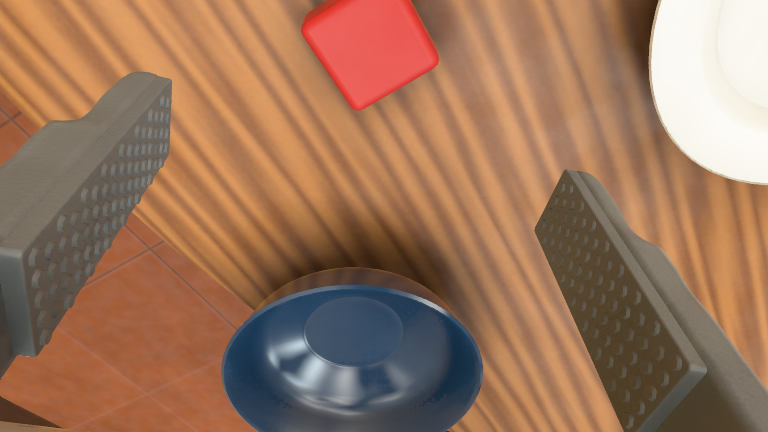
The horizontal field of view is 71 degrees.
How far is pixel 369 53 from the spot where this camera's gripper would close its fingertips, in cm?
12.0

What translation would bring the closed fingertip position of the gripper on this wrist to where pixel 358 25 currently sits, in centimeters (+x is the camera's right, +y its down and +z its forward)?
(-0.8, -7.1, 9.6)

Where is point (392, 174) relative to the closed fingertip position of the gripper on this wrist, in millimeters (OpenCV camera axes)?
(9, -10, 170)

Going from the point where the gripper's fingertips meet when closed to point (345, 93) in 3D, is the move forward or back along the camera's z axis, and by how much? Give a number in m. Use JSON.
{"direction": "forward", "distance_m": 0.114}

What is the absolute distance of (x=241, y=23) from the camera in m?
0.265

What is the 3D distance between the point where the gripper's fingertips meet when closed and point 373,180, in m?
0.172

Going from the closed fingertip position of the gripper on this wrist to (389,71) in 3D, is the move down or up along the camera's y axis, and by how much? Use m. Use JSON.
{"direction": "up", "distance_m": 0.054}

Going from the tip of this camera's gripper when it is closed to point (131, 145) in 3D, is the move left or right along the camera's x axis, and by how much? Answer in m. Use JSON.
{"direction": "left", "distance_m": 0.048}

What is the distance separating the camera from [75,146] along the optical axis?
0.314 ft

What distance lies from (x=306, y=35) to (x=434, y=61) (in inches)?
2.38

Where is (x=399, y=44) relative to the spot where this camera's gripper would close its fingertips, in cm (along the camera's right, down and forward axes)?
(1.1, -6.4, 10.1)

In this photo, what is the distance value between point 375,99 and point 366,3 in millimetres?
45

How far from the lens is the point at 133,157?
0.372 ft

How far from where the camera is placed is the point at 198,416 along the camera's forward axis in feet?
5.511

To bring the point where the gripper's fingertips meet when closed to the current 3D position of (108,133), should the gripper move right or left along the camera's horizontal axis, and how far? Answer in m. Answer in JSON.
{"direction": "left", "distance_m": 0.050}

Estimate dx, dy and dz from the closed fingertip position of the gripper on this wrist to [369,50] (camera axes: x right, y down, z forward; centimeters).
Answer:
(-0.3, -6.2, 10.2)

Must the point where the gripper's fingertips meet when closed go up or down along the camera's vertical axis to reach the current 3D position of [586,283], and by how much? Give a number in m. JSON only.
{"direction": "down", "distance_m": 0.031}

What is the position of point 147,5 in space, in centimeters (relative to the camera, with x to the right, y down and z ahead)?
(-11.4, -10.2, 25.9)

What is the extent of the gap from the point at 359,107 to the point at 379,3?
5.0 cm

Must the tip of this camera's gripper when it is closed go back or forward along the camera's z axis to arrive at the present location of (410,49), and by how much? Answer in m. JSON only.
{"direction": "forward", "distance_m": 0.103}
